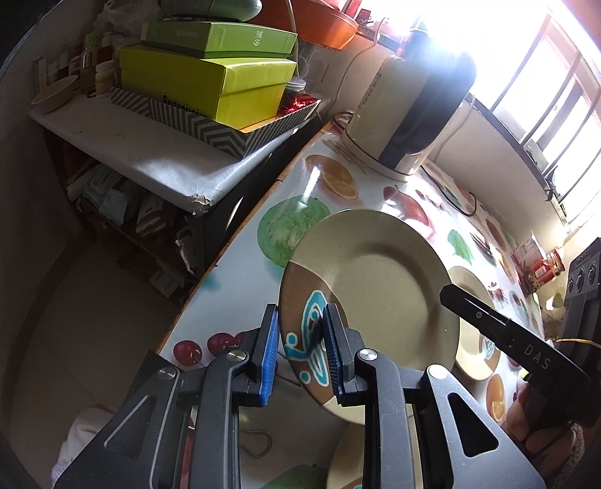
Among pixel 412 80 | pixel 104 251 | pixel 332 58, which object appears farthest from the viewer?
pixel 104 251

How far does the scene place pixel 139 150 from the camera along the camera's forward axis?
0.669 ft

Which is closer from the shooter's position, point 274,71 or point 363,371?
point 363,371

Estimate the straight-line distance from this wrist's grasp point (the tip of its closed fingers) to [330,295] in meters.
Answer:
0.022

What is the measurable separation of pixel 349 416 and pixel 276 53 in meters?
0.383

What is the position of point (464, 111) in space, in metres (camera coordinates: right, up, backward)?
(0.411, 0.350, -0.383)

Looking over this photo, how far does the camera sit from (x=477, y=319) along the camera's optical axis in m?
0.119

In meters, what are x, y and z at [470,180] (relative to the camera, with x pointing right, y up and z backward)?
(0.484, 0.202, -0.494)

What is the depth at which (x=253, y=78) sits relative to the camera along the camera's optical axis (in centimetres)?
20.7

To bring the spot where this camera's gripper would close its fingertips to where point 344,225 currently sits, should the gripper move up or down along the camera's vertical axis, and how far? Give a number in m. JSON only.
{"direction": "up", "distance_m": 0.053}

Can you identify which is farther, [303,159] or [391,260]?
[303,159]

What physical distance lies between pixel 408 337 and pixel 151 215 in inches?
18.76

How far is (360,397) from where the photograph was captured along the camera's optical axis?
65 mm

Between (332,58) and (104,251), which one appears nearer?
(332,58)

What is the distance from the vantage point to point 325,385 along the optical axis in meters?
0.101

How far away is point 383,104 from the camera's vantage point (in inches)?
10.19

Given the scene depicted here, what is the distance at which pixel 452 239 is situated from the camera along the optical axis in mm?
305

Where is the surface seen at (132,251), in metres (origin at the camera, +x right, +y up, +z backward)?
(-0.589, 0.006, -0.664)

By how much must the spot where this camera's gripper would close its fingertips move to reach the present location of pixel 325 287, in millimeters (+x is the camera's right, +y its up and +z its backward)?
(16, 14, -5)

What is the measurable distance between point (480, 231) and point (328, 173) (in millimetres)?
381

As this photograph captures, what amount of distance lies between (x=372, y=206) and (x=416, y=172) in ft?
0.700

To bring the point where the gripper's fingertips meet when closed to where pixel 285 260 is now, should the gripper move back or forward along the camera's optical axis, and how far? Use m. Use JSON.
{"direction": "forward", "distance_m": 0.057}

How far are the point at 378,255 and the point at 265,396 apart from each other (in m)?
0.127

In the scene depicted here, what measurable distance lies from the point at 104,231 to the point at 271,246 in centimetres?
75.1

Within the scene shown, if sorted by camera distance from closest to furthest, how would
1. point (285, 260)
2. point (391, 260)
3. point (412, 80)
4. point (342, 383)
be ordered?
1. point (342, 383)
2. point (391, 260)
3. point (285, 260)
4. point (412, 80)

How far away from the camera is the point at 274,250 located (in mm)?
188

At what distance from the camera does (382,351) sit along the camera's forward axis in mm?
133
